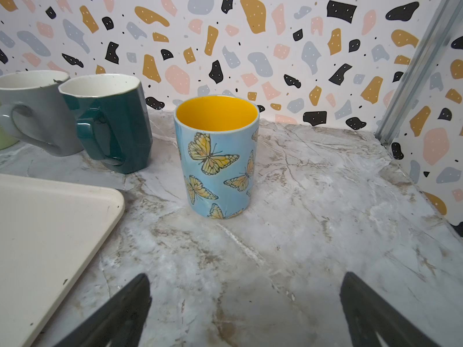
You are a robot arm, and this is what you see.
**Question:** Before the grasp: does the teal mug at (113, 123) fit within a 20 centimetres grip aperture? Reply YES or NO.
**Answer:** YES

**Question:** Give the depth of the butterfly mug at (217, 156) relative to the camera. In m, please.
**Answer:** Looks like 0.176 metres.

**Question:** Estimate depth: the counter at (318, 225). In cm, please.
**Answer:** 24.2 centimetres.

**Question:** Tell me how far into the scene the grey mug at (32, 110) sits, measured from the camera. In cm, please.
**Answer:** 25.3 centimetres or so.

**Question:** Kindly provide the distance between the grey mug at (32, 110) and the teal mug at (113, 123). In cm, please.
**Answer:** 12.3 centimetres

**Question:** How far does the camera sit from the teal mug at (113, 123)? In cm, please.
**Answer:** I'd say 23.2 centimetres.

